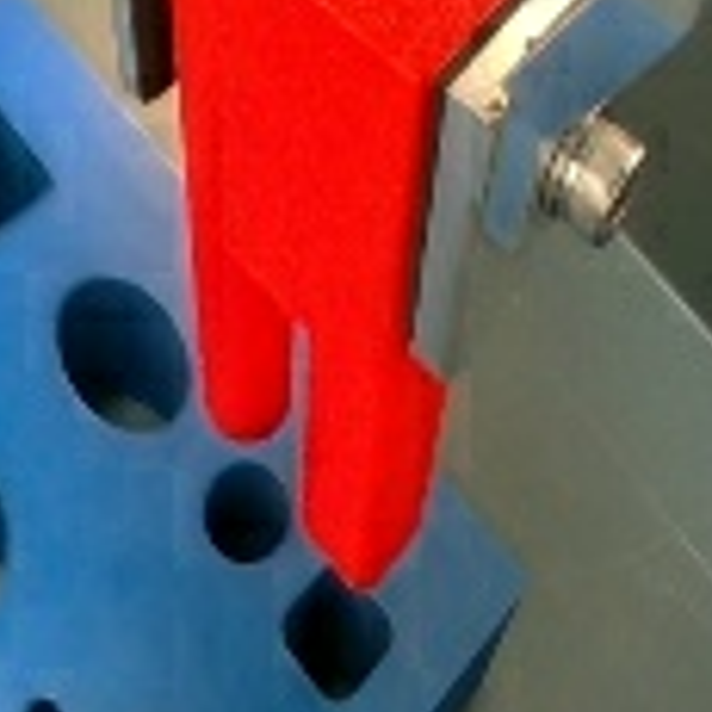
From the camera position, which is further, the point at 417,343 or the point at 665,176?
the point at 665,176

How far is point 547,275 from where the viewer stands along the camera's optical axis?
35.9 cm

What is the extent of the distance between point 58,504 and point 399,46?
16.6cm

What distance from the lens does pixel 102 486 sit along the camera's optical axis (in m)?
0.249

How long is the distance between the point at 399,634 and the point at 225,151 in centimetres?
12.6

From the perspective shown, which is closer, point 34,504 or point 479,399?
point 34,504

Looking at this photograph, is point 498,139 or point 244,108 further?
point 244,108

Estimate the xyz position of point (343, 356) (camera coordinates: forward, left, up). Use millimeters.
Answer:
(147, 2, 0)

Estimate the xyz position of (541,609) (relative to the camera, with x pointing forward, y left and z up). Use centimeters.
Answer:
(30.3, -5.6, -5.9)

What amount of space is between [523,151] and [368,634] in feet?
0.534

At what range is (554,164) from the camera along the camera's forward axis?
0.362 ft

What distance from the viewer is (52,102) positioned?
0.305 metres

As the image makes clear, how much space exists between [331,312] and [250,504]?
0.132m

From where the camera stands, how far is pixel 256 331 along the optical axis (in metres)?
0.175

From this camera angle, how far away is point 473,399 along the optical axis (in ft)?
1.091

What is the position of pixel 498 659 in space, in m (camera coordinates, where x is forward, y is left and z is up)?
(0.294, -0.042, -0.068)

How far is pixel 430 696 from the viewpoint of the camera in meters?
0.235

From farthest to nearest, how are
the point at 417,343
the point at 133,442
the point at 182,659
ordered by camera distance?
the point at 133,442 → the point at 182,659 → the point at 417,343

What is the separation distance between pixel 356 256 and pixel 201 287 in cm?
4.9

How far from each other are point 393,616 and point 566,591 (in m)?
0.085

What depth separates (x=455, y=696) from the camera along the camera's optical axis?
25.6 cm

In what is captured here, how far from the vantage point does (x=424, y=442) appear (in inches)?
6.40

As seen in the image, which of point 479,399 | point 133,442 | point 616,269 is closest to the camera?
point 133,442
